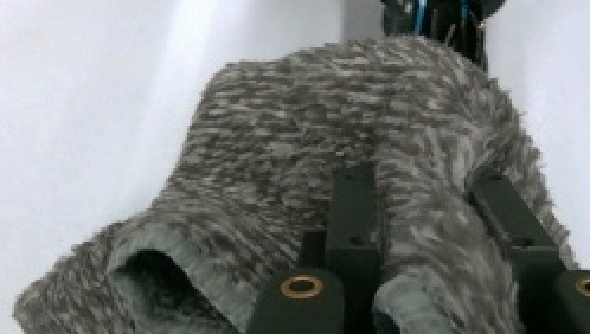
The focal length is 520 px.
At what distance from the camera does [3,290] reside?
0.189m

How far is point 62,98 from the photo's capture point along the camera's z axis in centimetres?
21.6

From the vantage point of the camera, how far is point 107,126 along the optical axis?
20.9 cm

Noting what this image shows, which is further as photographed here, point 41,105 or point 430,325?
point 41,105

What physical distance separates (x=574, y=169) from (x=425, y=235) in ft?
0.460

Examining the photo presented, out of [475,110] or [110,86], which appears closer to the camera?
[475,110]

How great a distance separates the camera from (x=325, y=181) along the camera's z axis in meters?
0.105

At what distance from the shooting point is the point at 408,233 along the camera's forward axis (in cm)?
7.7

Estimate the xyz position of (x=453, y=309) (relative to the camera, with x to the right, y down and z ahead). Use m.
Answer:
(0.021, 0.019, 0.067)

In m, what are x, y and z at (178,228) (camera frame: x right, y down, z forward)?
(-0.021, 0.011, 0.099)

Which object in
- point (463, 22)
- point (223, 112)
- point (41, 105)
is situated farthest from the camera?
point (41, 105)

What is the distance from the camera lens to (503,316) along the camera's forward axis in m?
0.068

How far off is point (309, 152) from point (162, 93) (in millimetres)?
121

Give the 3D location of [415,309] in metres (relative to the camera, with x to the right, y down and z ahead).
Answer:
(0.016, 0.019, 0.067)

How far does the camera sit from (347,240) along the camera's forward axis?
0.078m

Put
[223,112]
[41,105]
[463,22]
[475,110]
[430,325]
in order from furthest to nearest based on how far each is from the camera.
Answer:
[41,105], [463,22], [223,112], [475,110], [430,325]

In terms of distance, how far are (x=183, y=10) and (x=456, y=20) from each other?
11.6cm

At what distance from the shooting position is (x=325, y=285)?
0.071 meters

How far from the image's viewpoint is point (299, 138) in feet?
0.361

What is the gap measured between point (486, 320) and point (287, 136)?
0.059m

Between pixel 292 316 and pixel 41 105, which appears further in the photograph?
pixel 41 105

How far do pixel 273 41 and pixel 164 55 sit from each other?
0.146ft

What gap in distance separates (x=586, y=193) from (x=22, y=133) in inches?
8.48
